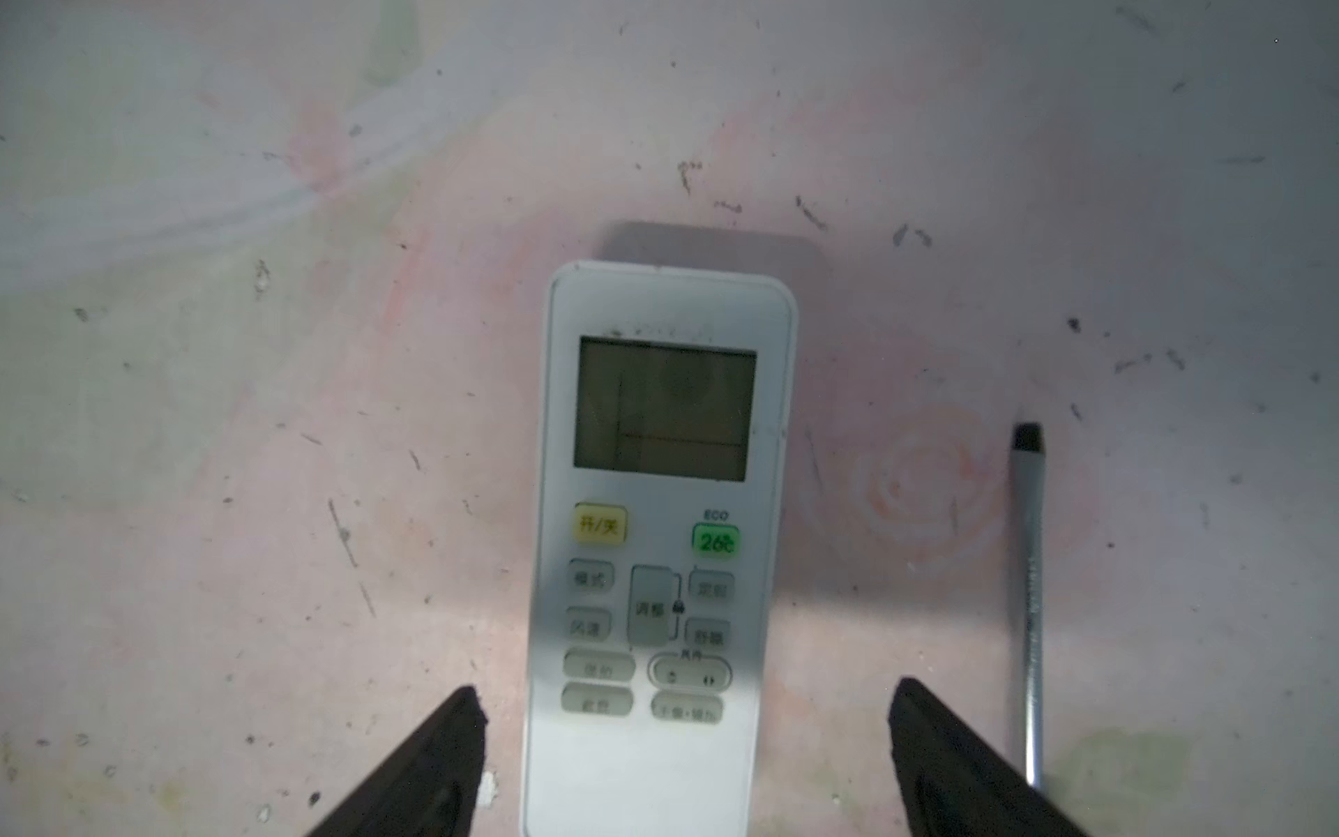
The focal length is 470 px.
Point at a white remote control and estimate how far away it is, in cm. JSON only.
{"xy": [663, 405], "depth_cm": 10.5}
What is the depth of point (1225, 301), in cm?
11.5
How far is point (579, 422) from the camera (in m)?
0.105
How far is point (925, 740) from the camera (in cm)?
8.0
